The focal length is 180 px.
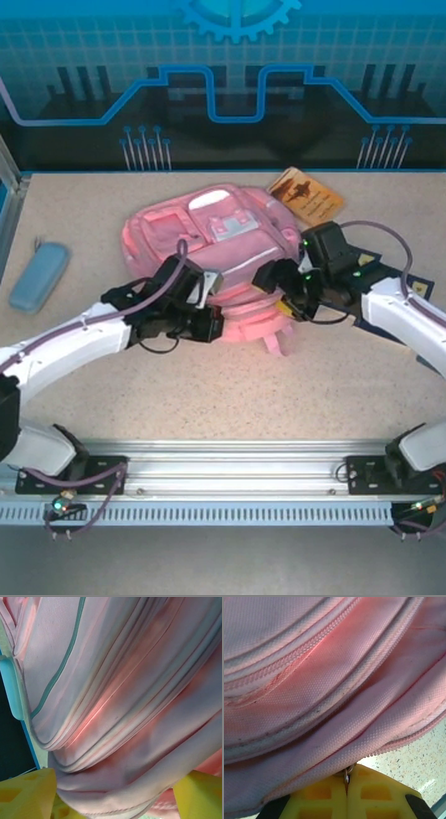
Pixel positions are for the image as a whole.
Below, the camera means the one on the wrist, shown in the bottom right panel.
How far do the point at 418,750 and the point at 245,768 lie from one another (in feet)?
0.81

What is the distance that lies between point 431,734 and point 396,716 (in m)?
0.24

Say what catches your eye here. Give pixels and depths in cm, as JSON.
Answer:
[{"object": "large soft pink fabric backpack", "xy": [335, 680], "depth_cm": 7.3}]

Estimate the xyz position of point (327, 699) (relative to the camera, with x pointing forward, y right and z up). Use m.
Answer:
(0.071, -0.003, 0.003)

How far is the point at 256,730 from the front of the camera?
71mm

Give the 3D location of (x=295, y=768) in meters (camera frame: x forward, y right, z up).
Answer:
(0.062, -0.014, -0.021)

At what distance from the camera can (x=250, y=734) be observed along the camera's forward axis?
7.0 cm

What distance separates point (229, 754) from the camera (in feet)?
0.23

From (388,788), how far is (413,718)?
0.091 ft

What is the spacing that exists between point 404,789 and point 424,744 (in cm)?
22.9

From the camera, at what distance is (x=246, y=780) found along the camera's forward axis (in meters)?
0.07

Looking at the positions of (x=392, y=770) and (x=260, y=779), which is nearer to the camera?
(x=260, y=779)

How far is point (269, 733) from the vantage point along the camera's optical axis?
0.229ft

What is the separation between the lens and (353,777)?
0.07 m

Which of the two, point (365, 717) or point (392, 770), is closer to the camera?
point (365, 717)

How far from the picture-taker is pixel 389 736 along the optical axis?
0.07 metres

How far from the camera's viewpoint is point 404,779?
24.7cm
